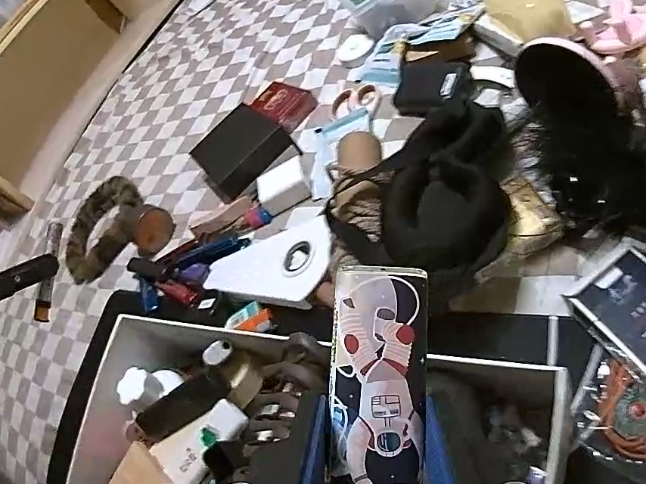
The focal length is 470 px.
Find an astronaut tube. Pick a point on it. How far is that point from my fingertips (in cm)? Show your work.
Where the fingertips would meet: pixel (380, 413), depth ≈ 12.9 cm
Astronaut tube: pixel (377, 376), depth ≈ 11.0 cm
Ahead = object depth - fingertip depth = 11.0 - 12.9 = -1.9 cm
Right of the fingertips ≈ -0.1 cm
Down from the fingertips ≈ -1.5 cm
Distance = √(ahead² + right² + down²) = √((-1.9)² + (-0.1)² + (-1.5)²) = 2.4 cm
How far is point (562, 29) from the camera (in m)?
0.330
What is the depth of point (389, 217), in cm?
32.0
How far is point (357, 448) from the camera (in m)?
0.105
